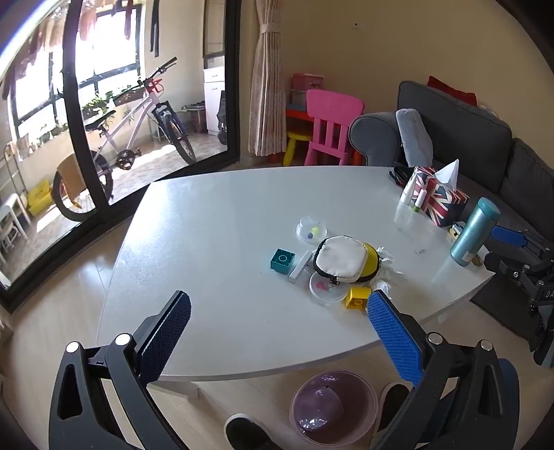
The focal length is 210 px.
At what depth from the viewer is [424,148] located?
655 millimetres

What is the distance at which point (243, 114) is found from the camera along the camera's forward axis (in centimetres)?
139.8

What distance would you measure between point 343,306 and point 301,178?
0.396 meters

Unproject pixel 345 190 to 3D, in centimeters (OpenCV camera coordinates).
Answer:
(17.8, -12.3, 56.0)

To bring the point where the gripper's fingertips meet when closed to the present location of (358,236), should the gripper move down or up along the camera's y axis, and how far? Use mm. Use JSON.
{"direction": "up", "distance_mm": 31}

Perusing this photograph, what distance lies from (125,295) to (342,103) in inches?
50.78

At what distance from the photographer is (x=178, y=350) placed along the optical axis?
0.240 m

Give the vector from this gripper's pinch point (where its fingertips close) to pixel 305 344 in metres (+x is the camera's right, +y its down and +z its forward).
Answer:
(0.034, 0.114, 0.131)

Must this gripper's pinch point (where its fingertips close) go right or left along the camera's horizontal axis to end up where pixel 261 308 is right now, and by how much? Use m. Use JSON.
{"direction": "left", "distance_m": 0.028}

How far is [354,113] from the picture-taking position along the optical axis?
1.018 metres

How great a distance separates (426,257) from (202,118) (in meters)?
2.517

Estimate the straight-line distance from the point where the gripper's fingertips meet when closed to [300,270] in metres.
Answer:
0.203

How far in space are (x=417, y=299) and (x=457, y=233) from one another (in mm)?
279

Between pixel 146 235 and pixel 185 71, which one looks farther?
pixel 185 71

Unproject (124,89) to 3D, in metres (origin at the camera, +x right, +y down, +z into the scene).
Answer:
(-1.107, -1.034, 0.934)

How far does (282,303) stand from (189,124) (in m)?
2.423

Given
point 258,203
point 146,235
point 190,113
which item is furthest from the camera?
point 190,113

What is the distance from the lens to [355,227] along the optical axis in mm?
445

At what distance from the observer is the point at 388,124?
0.683 metres

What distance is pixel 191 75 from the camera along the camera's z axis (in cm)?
147.7

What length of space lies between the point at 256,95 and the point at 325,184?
1.087 metres

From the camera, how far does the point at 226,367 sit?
9.13 inches

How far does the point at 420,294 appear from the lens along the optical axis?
31.8 cm

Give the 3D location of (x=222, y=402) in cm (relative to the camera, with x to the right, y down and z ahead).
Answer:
(-18.3, 53.2, 50.5)

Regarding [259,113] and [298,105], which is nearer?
[259,113]

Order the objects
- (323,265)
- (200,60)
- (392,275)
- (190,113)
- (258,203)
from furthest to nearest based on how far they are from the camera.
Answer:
(190,113) → (200,60) → (258,203) → (392,275) → (323,265)

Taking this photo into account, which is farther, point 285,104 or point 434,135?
point 285,104
